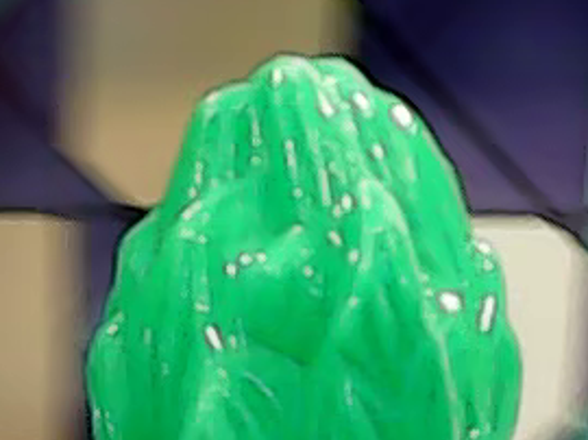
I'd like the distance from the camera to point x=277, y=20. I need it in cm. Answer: Depth: 28.7 centimeters.
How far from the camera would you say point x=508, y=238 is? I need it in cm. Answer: Roughly 29.9 centimeters.
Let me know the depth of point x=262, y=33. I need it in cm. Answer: About 28.8 centimeters.
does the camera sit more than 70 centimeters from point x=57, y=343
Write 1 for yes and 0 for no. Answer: 0
